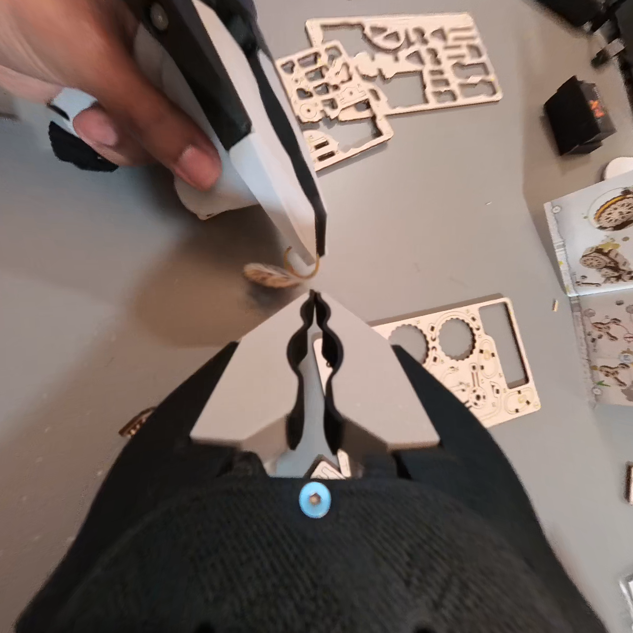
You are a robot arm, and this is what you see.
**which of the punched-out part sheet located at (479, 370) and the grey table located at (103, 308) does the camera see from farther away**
The punched-out part sheet, I'd say.

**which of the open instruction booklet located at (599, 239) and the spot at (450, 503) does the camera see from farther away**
The open instruction booklet located at (599, 239), I'd say.

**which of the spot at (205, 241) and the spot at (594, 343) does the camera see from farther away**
The spot at (594, 343), I'd say.

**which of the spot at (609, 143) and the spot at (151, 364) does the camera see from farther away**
The spot at (609, 143), I'd say.

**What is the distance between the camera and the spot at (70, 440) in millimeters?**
It's about 148 mm away.

